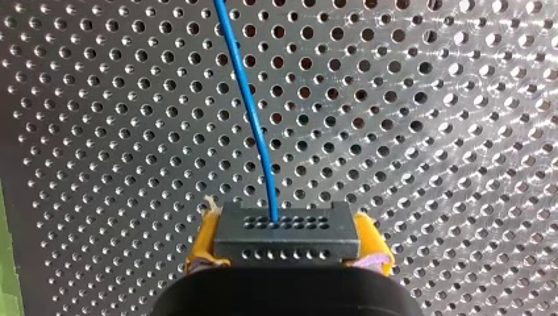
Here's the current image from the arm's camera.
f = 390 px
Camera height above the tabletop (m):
0.286
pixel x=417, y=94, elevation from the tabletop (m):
0.000
